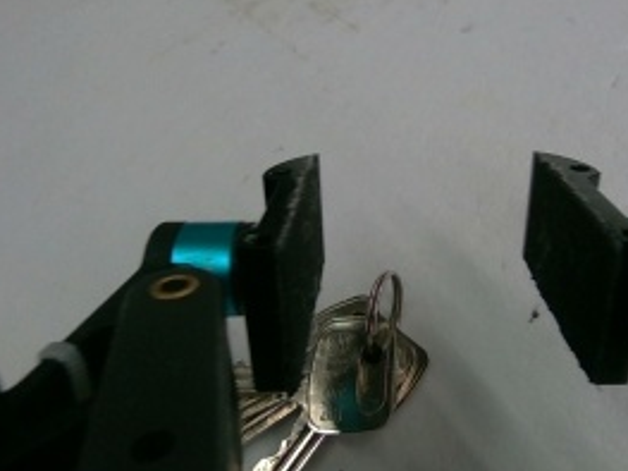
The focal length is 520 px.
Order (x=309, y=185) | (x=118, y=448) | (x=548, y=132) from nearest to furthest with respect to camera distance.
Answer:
(x=118, y=448), (x=309, y=185), (x=548, y=132)

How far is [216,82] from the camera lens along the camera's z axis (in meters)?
0.190

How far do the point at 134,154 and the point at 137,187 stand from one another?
1.5 centimetres

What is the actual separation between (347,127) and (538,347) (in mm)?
88

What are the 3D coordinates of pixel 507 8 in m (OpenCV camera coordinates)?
(0.070, -0.082, 0.178)

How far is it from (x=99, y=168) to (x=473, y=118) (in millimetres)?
122

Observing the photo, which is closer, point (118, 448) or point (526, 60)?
point (118, 448)

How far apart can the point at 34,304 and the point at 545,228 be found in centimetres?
13.8

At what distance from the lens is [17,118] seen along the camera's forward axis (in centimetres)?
20.4

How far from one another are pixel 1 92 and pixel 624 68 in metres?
0.227

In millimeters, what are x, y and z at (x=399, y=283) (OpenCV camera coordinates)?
(22, 12, 131)

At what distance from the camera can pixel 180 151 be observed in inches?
6.92

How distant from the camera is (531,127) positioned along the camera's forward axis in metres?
0.148

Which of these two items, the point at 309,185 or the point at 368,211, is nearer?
the point at 309,185

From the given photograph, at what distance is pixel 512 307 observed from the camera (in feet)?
0.398

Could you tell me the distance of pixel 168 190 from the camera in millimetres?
168

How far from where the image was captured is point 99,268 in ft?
0.518

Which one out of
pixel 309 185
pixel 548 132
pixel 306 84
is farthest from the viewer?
pixel 306 84

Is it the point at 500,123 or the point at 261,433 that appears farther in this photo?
the point at 500,123

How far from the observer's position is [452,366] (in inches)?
4.64

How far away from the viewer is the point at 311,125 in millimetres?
169

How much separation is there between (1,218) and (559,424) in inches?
6.81

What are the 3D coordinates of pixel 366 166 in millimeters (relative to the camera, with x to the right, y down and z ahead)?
(16, -21, 155)
